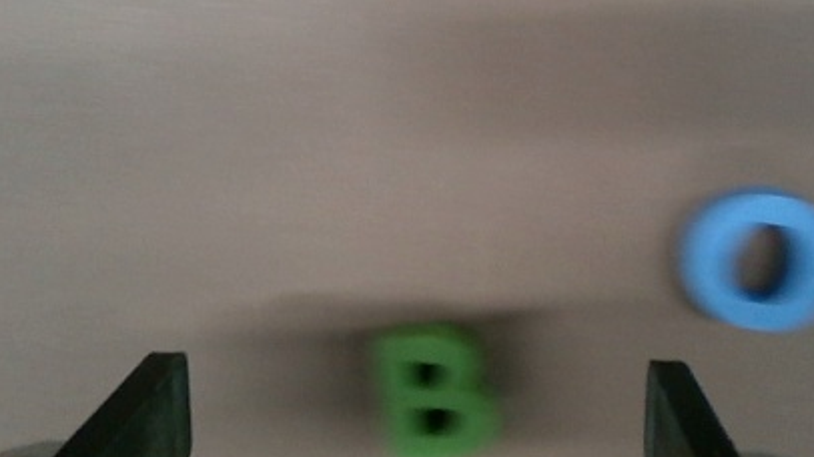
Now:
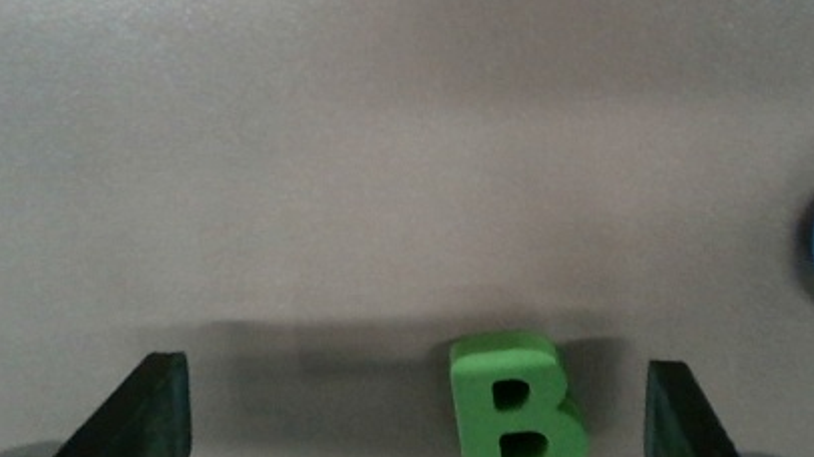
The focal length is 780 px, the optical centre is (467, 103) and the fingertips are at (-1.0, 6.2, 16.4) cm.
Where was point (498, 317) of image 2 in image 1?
[420, 311]
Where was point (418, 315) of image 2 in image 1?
[353, 307]
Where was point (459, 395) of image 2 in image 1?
[385, 376]
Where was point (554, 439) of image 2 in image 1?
[466, 416]
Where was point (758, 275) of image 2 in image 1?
[637, 280]
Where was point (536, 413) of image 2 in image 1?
[450, 393]
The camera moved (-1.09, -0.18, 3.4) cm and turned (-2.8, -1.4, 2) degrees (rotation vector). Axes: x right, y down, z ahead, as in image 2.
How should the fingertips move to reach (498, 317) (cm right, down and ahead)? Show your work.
Same point in image 1: (420, 311)
Lens distortion: small
Corrected for the turn = (420, 311) rotated by (2.8, 1.4, -2) degrees = (446, 272)
Parallax in x = 446 - 498 = -52 px
Pixels from centre = 446 - 467 = -21 px
Depth = (focal length * move right - pixels from centre * move ahead) / parallax = (780 * (-1.09) - (-21) * 3.4) / (-52) = (-850.2 - (-71.4)) / (-52) = -778.8 / (-52) = 15.0 cm
Right of the camera = (x - centre x) * depth / focal length = (498 - 467) * 15.0 / 780 = 0.6 cm
Down from the camera = (y - centre y) * depth / focal length = (317 - 103) * 15.0 / 780 = 4.1 cm
From the fingertips = (right, down, depth) - fingertips = (0.6, 4.1, 15.0) - (-1.0, 6.2, 16.4) = (1.6, -2.1, -1.4) cm
Would the fingertips close on that exact spot? no
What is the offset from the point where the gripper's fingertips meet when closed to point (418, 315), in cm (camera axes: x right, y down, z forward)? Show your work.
Same point in image 1: (353, 307)
Lens distortion: small
Corrected for the turn = (353, 307) rotated by (2.8, 1.4, -2) degrees = (380, 270)
Parallax in y = 270 - 315 = -45 px
Pixels from centre = 270 - 103 = 167 px
Depth = (focal length * move down - pixels from centre * move ahead) / parallax = (780 * (-0.18) - 167 * 3.4) / (-45) = (-140.4 - 567.8) / (-45) = -708.2 / (-45) = 15.7 cm
Right of the camera = (x - centre x) * depth / focal length = (418 - 467) * 15.7 / 780 = -1.0 cm
Down from the camera = (y - centre y) * depth / focal length = (315 - 103) * 15.7 / 780 = 4.3 cm
From the fingertips = (right, down, depth) - fingertips = (-1.0, 4.3, 15.7) - (-1.0, 6.2, 16.4) = (0.0, -1.9, -0.7) cm
Would the fingertips close on that exact spot? no
